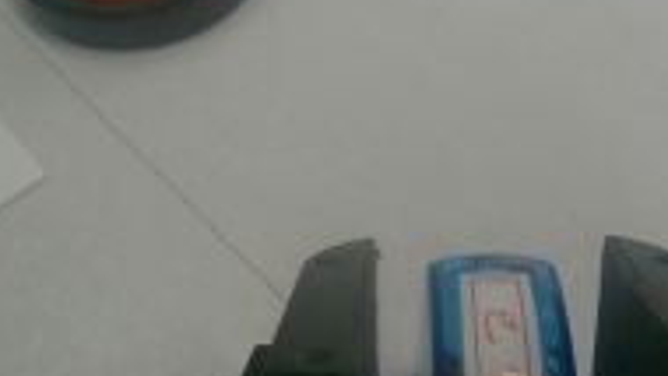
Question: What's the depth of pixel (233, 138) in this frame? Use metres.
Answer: Maybe 0.196 metres.

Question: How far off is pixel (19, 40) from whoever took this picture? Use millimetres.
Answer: Its depth is about 221 millimetres.

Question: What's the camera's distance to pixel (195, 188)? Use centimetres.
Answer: The depth is 18.8 centimetres.

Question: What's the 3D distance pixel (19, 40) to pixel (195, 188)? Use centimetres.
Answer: Estimated: 7.3 centimetres.

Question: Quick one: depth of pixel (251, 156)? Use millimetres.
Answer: I'd say 192 millimetres.

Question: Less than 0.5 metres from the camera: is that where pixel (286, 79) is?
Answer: Yep

